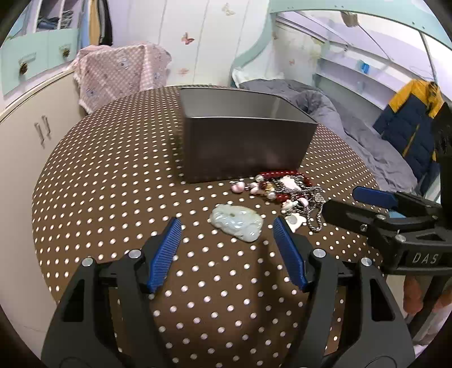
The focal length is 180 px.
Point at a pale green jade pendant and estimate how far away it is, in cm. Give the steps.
Location: (236, 222)
Edges: (212, 211), (261, 230)
Size in pixels = √((261 - 212)² + (230 - 211)²) = 53 px
Physical size ≈ 4.3 cm
Distance from the camera = focal length × physical size / size in pixels = 180 × 4.3 / 53 = 14.6 cm
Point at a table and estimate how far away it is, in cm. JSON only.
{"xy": [112, 181], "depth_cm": 14.8}
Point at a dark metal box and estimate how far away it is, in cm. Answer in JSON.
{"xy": [245, 147], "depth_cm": 15.7}
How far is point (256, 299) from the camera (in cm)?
9.5
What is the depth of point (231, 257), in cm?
11.8
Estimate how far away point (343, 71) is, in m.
1.37
